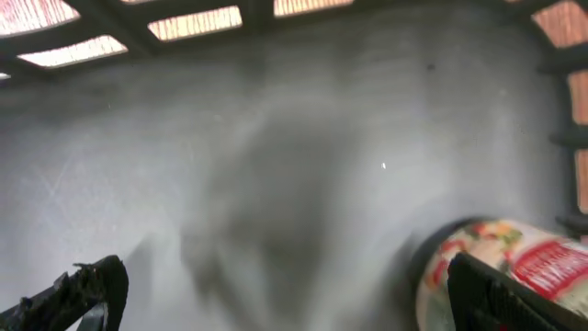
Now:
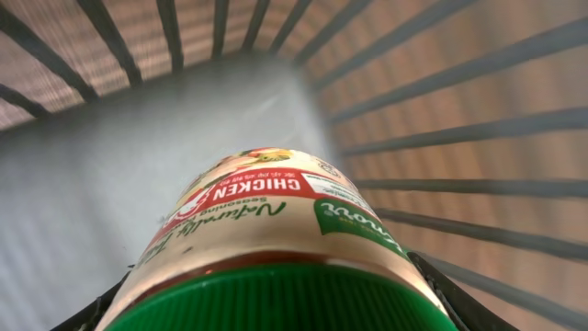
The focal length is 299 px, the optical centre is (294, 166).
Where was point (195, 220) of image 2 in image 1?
moved
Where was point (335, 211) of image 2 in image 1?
moved
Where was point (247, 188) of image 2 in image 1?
moved
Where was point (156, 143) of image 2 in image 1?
[209, 164]
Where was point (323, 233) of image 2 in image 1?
moved
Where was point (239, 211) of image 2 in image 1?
moved
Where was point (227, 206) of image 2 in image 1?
moved
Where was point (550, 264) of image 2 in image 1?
out of view
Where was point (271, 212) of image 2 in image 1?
moved
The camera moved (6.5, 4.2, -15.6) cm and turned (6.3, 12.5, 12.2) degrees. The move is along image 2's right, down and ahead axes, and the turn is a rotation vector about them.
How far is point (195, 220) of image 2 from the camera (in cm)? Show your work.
In image 1: it moved, so can't triangulate
Estimated depth ≈ 7.1 cm
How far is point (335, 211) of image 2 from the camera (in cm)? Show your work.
In image 1: it moved, so can't triangulate
Estimated depth ≈ 7.1 cm
